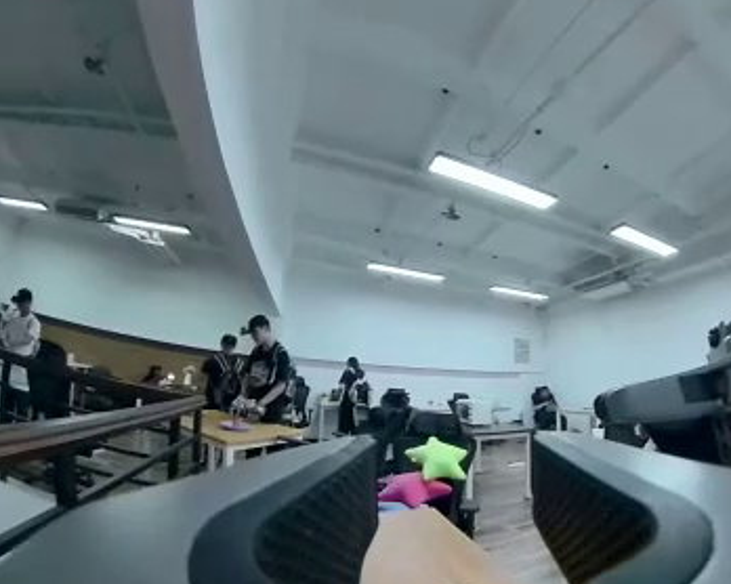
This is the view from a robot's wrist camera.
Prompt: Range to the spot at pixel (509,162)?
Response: 331 centimetres, roughly.

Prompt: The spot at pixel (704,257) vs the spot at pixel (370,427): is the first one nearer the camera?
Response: nope

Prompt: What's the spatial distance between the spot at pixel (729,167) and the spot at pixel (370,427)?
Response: Close to 513 centimetres.

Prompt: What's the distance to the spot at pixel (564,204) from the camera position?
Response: The depth is 378 centimetres.

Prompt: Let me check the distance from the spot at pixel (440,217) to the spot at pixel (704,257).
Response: Straight line: 425 centimetres.

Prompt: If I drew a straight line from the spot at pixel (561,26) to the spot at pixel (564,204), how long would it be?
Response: Best guess: 265 centimetres.

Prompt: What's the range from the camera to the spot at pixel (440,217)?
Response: The camera is 455 centimetres from the spot at pixel (440,217).

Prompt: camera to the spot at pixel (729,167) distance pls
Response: The depth is 210 centimetres.

